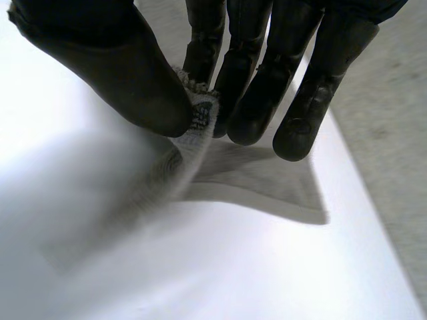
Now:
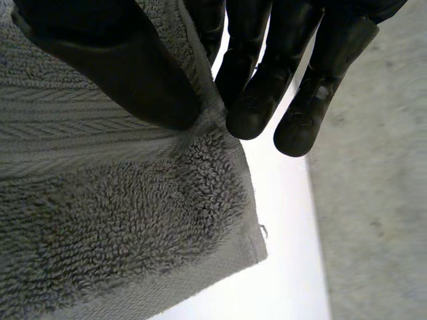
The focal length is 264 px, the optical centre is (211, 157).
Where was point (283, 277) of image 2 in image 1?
[367, 286]
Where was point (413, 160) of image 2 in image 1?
out of view
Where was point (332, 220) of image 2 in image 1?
[399, 225]
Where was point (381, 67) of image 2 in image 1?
[407, 79]
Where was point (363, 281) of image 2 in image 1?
out of view
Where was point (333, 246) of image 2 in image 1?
[408, 250]
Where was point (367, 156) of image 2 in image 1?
[417, 160]
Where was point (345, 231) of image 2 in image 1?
[416, 234]
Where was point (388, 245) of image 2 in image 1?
out of view
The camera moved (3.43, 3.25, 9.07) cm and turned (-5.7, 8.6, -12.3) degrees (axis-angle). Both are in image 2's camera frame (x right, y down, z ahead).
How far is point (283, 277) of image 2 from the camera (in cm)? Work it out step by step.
In image 1: (367, 286)
Lens distortion: small
Corrected for the turn = (367, 286) rotated by (5.7, -8.6, 12.3) degrees = (288, 271)
Shift in y = 271 - 277 = -6 px, too small to triangulate
Depth ~ 37.8 cm
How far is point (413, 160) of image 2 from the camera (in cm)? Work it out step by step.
In image 1: out of view, so can't triangulate
Depth ~ 43.7 cm
